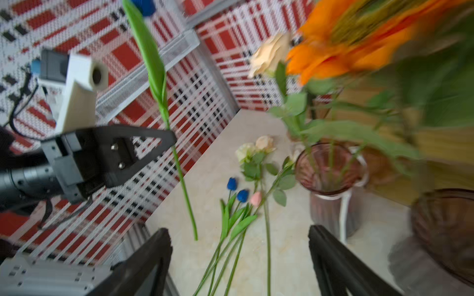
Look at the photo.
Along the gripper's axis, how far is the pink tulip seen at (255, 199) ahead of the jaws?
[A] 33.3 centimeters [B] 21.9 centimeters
A
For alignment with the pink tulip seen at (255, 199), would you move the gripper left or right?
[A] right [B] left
A
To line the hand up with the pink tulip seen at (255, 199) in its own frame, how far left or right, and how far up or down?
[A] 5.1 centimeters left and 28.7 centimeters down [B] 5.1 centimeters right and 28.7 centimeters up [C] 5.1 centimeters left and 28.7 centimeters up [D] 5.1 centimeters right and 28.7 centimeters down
D
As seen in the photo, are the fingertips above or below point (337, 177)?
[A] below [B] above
A
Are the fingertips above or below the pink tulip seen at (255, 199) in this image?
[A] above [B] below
B
